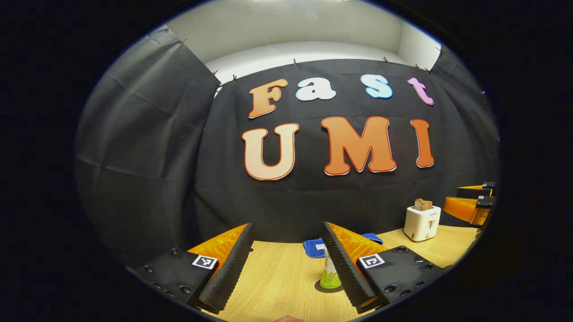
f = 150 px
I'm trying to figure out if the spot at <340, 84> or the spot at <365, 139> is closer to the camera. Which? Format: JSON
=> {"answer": "spot at <365, 139>"}
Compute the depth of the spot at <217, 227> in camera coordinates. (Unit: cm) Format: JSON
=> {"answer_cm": 64.4}
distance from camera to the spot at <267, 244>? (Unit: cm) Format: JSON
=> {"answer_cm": 57.7}
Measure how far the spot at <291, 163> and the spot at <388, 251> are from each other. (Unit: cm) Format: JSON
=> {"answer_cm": 57.4}
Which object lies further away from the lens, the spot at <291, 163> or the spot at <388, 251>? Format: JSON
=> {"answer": "spot at <291, 163>"}
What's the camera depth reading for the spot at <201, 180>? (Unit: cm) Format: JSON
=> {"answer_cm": 68.4}
